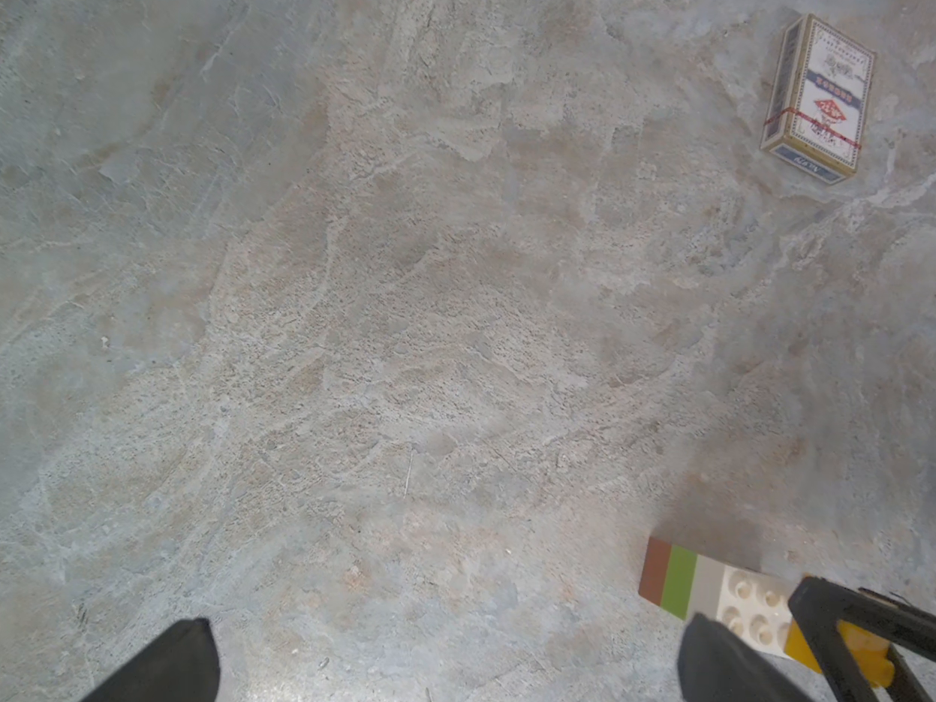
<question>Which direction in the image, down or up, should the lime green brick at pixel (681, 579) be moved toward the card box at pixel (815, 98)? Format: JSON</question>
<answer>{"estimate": "up"}</answer>
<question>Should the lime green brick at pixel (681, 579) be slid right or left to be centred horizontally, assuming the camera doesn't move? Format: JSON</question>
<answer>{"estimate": "left"}</answer>
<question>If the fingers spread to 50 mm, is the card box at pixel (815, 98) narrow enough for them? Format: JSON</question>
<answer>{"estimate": false}</answer>
